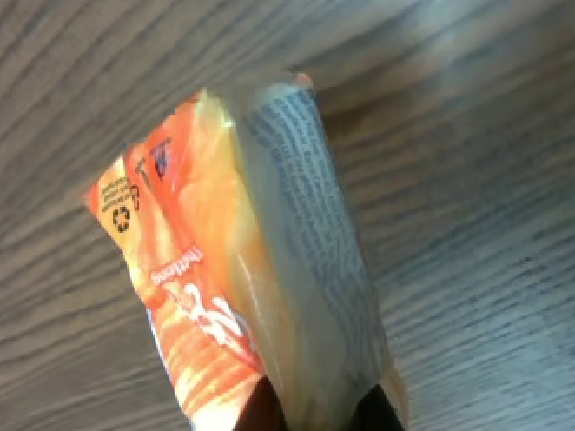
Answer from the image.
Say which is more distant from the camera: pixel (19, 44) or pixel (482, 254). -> pixel (19, 44)
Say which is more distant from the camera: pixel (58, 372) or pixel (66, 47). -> pixel (58, 372)
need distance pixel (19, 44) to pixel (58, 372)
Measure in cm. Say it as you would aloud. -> fourteen centimetres
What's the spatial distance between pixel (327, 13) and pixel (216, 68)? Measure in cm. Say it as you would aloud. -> four centimetres
